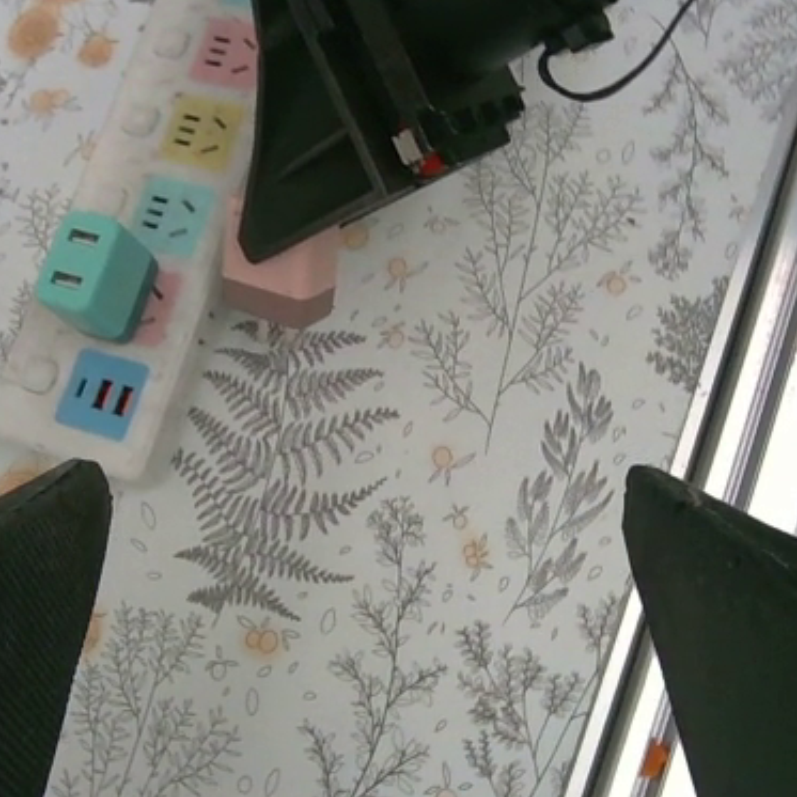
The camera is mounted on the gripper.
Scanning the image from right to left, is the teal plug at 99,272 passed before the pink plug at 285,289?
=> No
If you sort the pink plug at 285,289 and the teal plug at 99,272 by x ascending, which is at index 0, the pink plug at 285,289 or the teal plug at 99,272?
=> The teal plug
